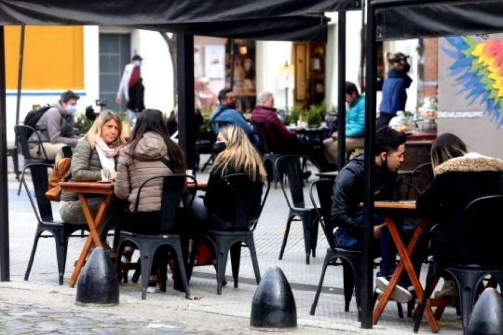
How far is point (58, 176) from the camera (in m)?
11.250
